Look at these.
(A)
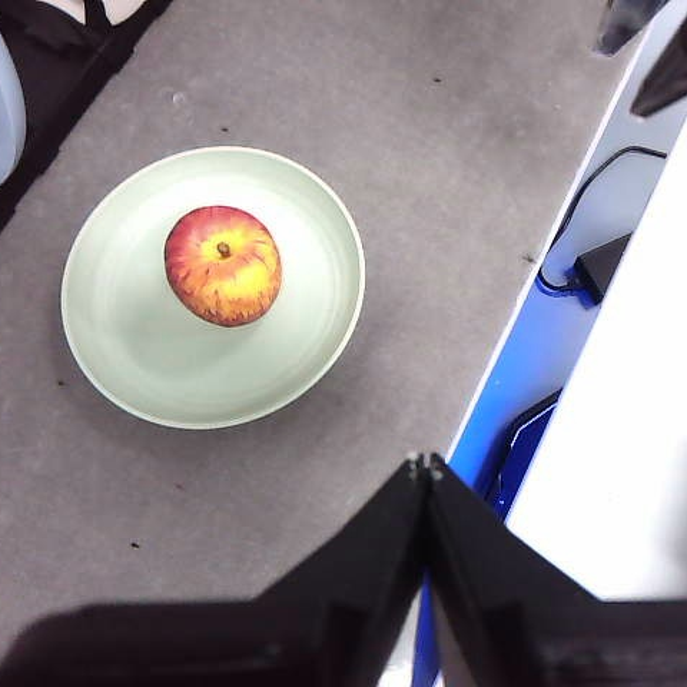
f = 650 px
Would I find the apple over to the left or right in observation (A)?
Left.
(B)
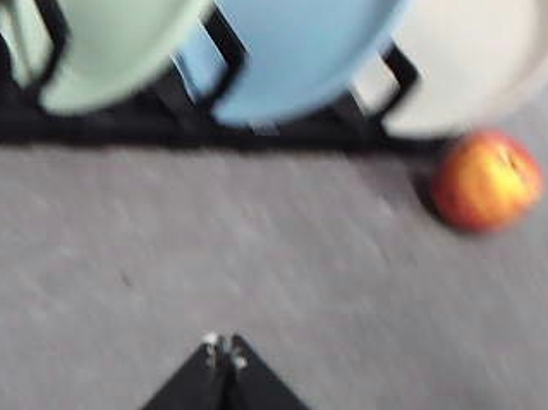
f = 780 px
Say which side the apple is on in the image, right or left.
Right.
